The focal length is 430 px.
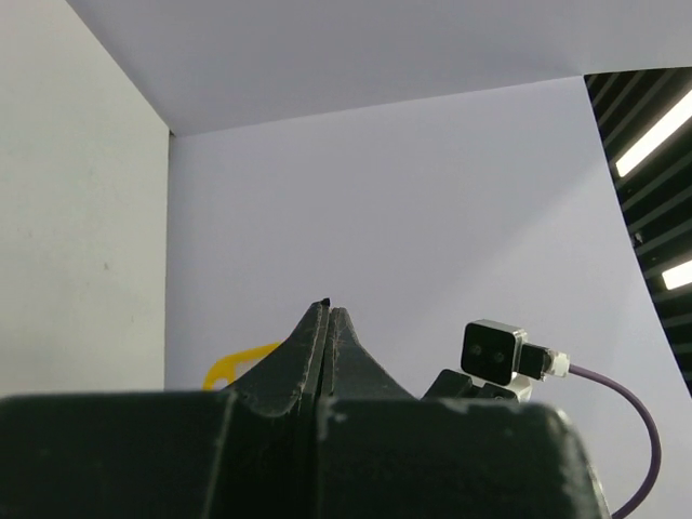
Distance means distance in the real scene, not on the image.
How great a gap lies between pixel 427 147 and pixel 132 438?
95.6 centimetres

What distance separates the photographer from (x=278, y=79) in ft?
2.824

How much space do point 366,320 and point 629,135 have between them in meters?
2.436

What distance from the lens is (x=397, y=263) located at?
850 mm

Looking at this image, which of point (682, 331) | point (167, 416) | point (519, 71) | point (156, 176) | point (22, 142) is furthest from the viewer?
point (682, 331)

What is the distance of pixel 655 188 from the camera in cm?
249.9

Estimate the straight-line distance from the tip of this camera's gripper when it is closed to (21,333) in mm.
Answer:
484

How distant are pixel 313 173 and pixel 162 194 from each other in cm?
31.5

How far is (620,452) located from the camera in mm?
710

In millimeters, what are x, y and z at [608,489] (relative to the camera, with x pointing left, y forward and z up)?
(-438, 695, -372)

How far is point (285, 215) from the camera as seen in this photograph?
90.5 centimetres

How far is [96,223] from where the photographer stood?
2.075ft

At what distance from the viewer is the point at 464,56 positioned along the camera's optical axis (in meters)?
0.856

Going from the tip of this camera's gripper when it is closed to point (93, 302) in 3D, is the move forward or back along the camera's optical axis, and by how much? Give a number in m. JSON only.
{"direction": "forward", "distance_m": 0.453}

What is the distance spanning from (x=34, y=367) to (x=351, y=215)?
59.6 cm

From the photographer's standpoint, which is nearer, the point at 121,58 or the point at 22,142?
the point at 22,142

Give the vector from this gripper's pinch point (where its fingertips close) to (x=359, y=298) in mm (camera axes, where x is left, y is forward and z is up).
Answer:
(-36, 685, -51)

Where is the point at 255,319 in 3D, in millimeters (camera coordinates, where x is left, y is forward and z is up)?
(173, 839, -109)

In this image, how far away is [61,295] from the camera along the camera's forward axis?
0.539m

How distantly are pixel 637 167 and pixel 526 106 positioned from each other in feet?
6.502

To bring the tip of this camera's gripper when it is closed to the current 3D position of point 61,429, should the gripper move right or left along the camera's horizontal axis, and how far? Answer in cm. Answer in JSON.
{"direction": "left", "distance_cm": 1.7}

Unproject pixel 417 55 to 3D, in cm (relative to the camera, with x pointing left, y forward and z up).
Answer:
(-14.8, 84.0, 41.5)

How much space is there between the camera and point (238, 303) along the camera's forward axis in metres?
0.853

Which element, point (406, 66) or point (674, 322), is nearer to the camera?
point (406, 66)

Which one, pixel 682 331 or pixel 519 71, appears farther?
pixel 682 331

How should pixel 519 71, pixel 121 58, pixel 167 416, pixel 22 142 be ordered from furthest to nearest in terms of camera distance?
1. pixel 519 71
2. pixel 121 58
3. pixel 22 142
4. pixel 167 416

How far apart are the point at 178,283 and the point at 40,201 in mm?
371
